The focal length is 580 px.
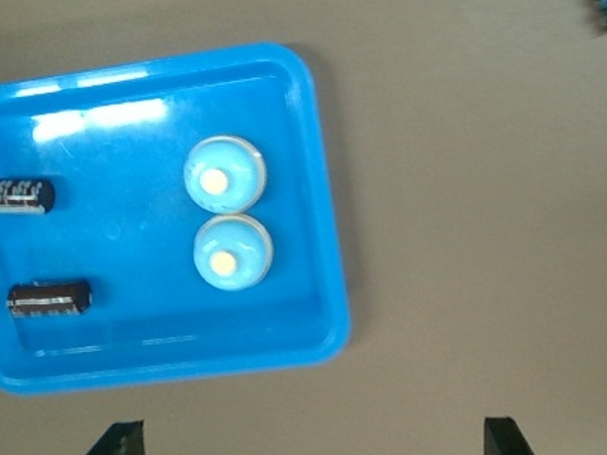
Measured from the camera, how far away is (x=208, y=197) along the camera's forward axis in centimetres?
46.1

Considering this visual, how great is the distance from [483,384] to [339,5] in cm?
34.9

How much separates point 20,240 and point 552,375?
489 millimetres

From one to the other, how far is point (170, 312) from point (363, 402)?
0.633ft

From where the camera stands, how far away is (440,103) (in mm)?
457

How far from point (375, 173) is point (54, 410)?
0.384 m

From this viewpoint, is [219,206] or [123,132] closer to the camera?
[219,206]

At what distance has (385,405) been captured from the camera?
1.730 ft

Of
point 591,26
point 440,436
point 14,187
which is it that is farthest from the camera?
point 440,436

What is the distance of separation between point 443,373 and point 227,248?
0.733 feet

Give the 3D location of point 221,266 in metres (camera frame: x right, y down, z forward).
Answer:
(-0.065, 0.031, 0.472)

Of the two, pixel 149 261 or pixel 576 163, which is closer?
pixel 576 163

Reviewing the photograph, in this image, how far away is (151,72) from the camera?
45.0 centimetres

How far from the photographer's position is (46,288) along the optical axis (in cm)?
51.2

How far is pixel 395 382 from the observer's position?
52.1cm

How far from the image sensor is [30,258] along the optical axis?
53.6cm

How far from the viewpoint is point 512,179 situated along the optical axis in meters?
0.464

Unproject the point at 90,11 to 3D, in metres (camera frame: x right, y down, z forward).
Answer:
(-0.172, -0.176, 0.479)

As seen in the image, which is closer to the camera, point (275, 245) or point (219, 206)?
point (219, 206)

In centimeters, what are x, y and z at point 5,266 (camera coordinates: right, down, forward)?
(-26.7, 3.5, 54.1)

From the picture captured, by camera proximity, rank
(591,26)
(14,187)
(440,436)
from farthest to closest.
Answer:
(440,436), (14,187), (591,26)

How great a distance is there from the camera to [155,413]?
22.12 inches

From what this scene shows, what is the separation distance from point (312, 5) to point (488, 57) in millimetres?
145
